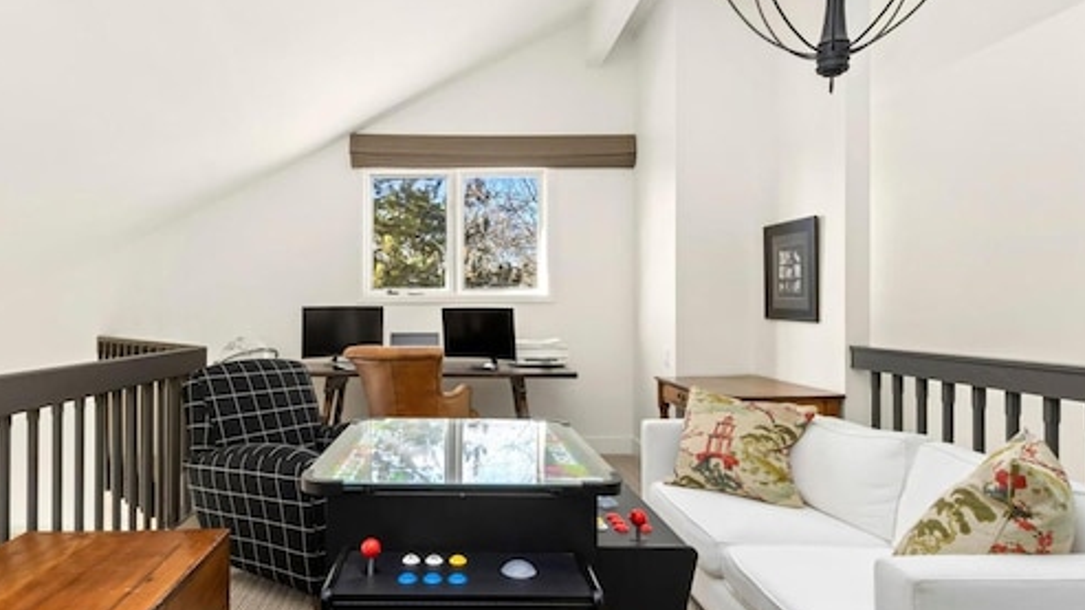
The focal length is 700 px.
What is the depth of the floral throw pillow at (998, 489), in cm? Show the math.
Edge pixels: (897, 540), (1073, 540)
Actual size: about 38.2 cm
Apparent size = 1073 - 897 = 176 px
Distance = focal length * actual size / apparent size = 700 * 38.2 / 176 = 151.9 cm
